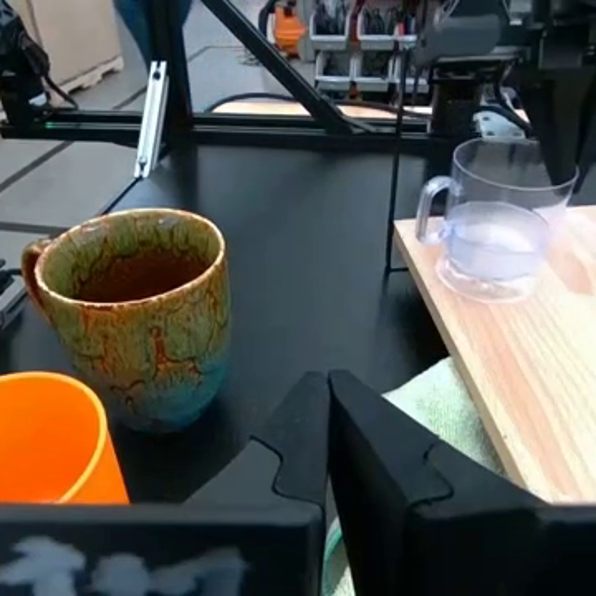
- What's the overall length of the brown mug seen at (128, 278) in mm? No need to be exact.
- 129 millimetres end to end.
- What gripper opening do I need for the brown mug seen at (128, 278) in mm? No need to be exact.
- Around 89 millimetres across.
- Could you check which is nearer to the camera, the brown mug seen at (128, 278) or the orange mug seen at (10, 444)?
- The orange mug is the nearer one.
